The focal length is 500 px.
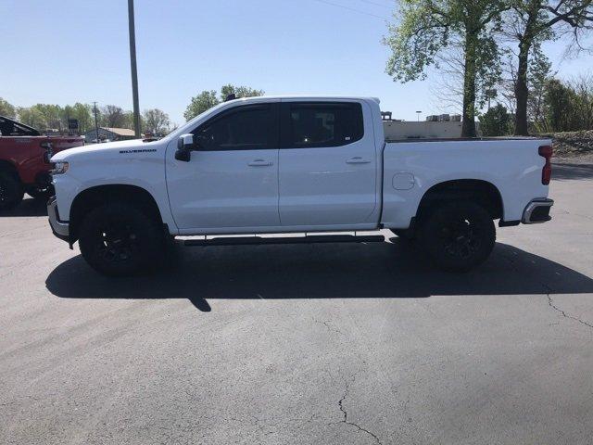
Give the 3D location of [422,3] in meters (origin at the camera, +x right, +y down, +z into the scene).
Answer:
(6.69, -11.59, 26.42)

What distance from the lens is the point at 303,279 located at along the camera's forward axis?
5.80 meters

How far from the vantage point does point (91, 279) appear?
5.91m

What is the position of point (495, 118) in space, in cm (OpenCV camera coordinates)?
(1356, -711, 3409)

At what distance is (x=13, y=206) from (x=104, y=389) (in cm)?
900

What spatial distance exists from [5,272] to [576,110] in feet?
102

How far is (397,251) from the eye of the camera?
23.3 ft

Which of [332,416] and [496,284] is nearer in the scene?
[332,416]

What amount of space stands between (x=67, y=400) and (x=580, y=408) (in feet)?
10.8

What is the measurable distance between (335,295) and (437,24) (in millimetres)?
25131

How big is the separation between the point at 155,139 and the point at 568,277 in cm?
540

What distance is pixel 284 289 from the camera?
5.46 metres

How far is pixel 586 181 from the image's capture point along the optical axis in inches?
616

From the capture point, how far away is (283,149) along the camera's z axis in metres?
5.68

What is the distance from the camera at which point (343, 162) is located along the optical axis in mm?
5672

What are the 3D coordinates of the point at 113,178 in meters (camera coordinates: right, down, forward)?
(-2.04, -0.49, 5.57)

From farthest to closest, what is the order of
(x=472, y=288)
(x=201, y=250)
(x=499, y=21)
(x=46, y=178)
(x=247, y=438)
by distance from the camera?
(x=499, y=21) → (x=46, y=178) → (x=201, y=250) → (x=472, y=288) → (x=247, y=438)

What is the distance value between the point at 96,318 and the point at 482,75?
2547cm

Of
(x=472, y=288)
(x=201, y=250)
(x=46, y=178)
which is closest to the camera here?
(x=472, y=288)

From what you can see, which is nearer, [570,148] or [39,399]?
[39,399]

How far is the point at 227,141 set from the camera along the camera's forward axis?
18.7 feet

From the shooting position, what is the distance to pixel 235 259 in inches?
266
